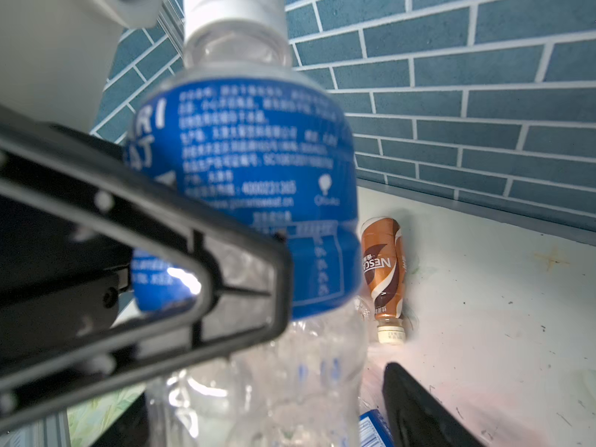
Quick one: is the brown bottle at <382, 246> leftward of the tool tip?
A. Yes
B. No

B

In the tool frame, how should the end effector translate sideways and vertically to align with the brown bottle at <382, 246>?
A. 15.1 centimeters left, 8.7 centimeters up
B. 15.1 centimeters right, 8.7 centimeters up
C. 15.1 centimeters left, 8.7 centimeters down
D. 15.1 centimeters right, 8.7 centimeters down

D

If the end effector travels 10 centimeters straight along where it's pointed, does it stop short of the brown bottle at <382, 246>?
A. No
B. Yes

B

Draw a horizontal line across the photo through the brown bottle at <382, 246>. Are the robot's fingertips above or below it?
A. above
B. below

B

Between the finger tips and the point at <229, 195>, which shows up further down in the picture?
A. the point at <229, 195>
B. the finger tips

B

